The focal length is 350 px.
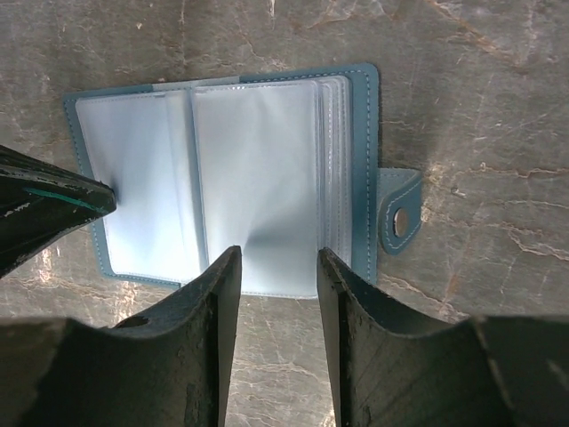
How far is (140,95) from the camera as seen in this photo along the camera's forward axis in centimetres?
16.5

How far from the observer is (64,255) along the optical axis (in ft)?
0.704

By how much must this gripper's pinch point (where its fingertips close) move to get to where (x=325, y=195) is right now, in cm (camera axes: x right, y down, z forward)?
(2.1, -2.6, 0.3)

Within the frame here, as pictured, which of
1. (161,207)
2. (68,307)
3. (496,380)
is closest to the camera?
(496,380)

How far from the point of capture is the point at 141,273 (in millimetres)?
195

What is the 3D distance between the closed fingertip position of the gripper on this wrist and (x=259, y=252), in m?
0.020

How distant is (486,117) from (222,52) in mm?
112

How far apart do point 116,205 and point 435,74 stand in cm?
16.1

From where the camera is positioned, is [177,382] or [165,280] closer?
[177,382]

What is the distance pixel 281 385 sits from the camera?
193mm

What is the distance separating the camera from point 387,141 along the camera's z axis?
0.473ft

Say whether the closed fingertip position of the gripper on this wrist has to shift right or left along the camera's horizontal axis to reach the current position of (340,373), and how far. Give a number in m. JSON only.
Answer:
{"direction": "right", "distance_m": 0.017}

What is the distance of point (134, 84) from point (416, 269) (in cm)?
16.0

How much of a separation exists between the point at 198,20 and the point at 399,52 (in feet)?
0.288

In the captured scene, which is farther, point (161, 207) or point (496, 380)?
point (161, 207)

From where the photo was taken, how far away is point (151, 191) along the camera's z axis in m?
0.175

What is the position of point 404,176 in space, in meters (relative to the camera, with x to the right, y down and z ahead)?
(0.051, -0.016, 0.145)

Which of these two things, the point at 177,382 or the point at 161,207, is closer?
the point at 177,382

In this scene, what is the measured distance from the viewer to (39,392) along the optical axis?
31 mm

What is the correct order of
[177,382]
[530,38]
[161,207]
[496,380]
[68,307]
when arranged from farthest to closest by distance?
[68,307] > [161,207] > [530,38] > [177,382] > [496,380]

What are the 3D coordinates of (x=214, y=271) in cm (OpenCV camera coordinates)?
(-2.2, 1.9, 11.5)

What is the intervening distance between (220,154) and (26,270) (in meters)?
0.170

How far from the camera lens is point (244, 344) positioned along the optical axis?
193 millimetres

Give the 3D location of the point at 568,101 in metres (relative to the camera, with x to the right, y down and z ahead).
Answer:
(0.102, -0.040, 0.123)

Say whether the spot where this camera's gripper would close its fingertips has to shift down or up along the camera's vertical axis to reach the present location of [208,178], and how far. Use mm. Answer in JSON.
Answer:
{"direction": "up", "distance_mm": 35}

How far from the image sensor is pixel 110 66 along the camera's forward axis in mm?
171

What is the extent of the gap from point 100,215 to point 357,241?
0.414 ft
